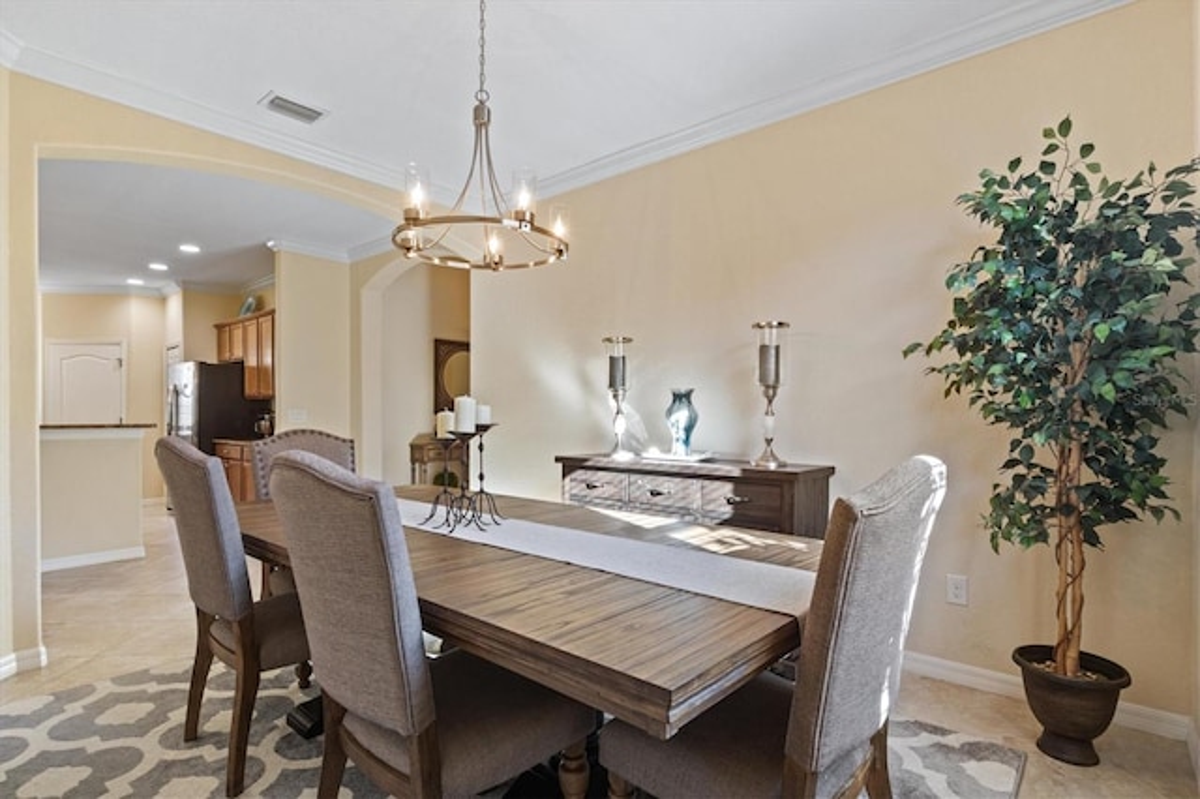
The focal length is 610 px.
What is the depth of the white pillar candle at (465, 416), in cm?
198.9
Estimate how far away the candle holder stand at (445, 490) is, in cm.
224.6
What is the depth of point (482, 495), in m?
2.364
